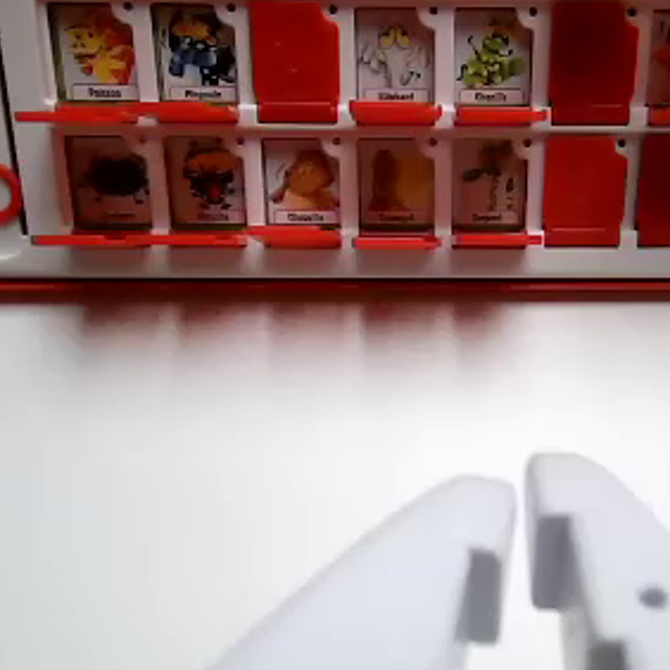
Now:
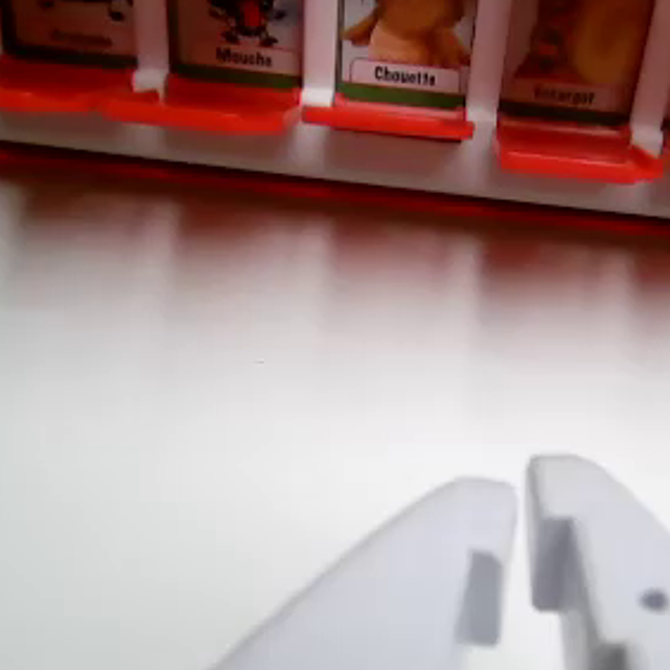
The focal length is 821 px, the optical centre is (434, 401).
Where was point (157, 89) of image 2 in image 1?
[164, 235]
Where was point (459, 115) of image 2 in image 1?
[336, 231]
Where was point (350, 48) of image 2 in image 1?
[272, 205]
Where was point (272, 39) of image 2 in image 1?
[228, 204]
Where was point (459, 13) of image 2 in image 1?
[331, 179]
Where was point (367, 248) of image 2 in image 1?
[294, 319]
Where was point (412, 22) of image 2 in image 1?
[305, 187]
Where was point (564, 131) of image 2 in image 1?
[397, 234]
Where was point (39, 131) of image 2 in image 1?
[95, 269]
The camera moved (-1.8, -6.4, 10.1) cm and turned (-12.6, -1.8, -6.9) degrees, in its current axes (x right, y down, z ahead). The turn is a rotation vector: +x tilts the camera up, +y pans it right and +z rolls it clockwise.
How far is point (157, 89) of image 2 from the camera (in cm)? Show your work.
In image 1: (164, 235)
Lens distortion: small
Corrected for the turn = (164, 235) rotated by (12.6, 1.8, 6.9) degrees = (207, 5)
Shift in y = 5 - 89 = -84 px
Pixels from centre = 5 - 401 = -396 px
Depth = (focal length × move down - pixels from centre × move ahead) / shift = (821 × (-6.4) - (-396) × 10.1) / (-84) = (-5254.4 - (-3999.6)) / (-84) = -1254.8 / (-84) = 14.9 cm
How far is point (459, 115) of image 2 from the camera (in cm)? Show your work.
In image 1: (336, 231)
Lens distortion: small
Corrected for the turn = (336, 231) rotated by (12.6, 1.8, 6.9) degrees = (390, 21)
Shift in y = 21 - 115 = -94 px
Pixels from centre = 21 - 401 = -380 px
Depth = (focal length × move down - pixels from centre × move ahead) / shift = (821 × (-6.4) - (-380) × 10.1) / (-94) = (-5254.4 - (-3838)) / (-94) = -1416.4 / (-94) = 15.1 cm
